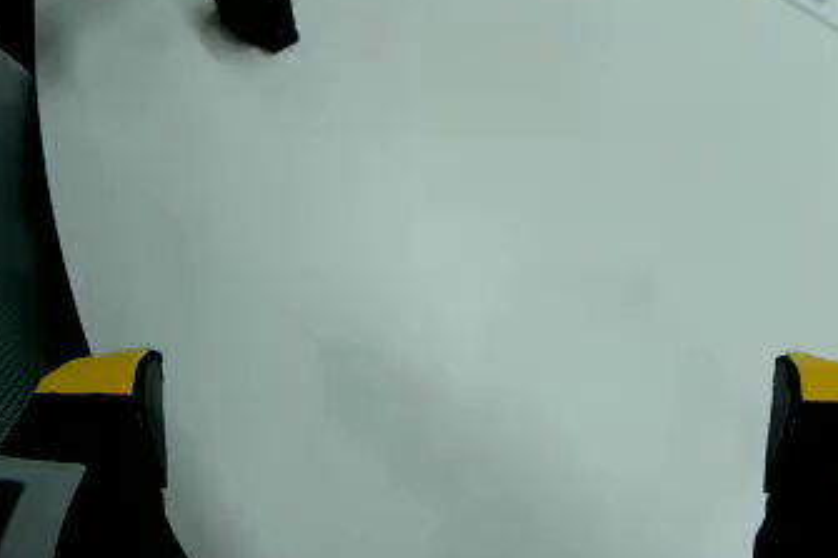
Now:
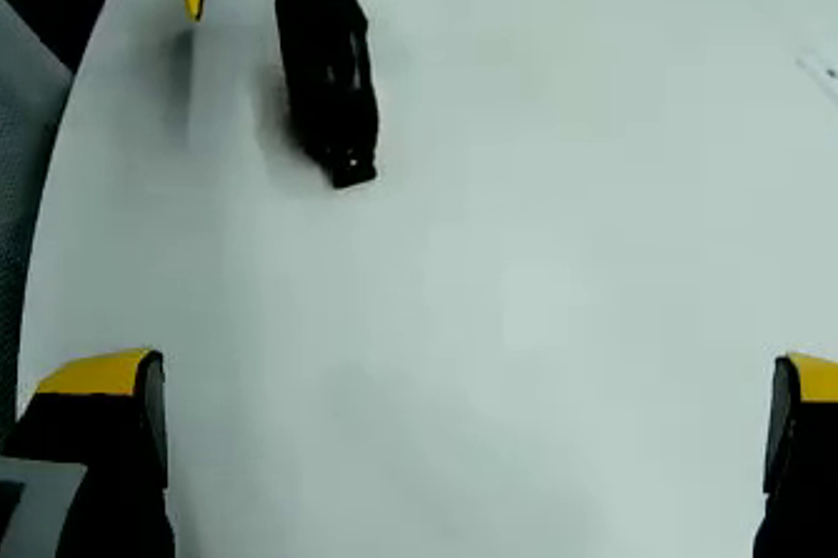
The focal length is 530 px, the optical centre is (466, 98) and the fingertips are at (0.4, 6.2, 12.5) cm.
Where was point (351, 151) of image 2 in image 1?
[277, 26]
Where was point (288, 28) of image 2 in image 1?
out of view
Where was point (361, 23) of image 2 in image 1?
out of view
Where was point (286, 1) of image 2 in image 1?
out of view
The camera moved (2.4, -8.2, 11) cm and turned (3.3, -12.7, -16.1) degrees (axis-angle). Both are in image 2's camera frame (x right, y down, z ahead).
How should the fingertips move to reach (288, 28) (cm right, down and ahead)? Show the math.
In image 1: out of view, so can't triangulate
Depth by eye ≈ 27.1 cm
Right of the camera ≈ -9.5 cm
Down from the camera ≈ -3.7 cm
Offset = (right, down, depth) - fingertips = (-9.5, -3.7, 27.1) - (0.4, 6.2, 12.5) = (-9.9, -9.9, 14.6) cm
If I closed now, would that point be between the fingertips? no
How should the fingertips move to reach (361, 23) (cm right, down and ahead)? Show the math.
In image 1: out of view, so can't triangulate
Depth by eye ≈ 28.1 cm
Right of the camera = (x - centre x) * depth / focal length = (361 - 466) * 28.1 / 530 = -5.6 cm
Down from the camera = (y - centre y) * depth / focal length = (23 - 98) * 28.1 / 530 = -4.0 cm
Offset = (right, down, depth) - fingertips = (-5.6, -4.0, 28.1) - (0.4, 6.2, 12.5) = (-6.0, -10.2, 15.6) cm
If I closed now, would that point be between the fingertips? no
